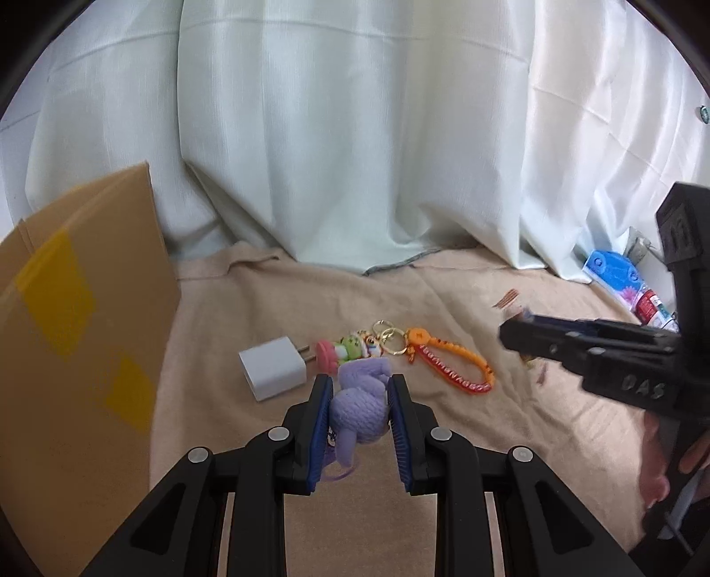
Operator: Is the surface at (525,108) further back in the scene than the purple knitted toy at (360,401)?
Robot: yes
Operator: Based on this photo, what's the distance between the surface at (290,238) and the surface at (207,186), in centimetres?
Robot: Roughly 12.2 cm.
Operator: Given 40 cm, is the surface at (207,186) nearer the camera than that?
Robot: yes
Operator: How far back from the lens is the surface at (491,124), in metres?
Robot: The camera is 0.210 m from the surface at (491,124).
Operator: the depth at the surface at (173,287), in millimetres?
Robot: Close to 256 mm.
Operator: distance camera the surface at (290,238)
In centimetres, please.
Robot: The depth is 31.7 cm.
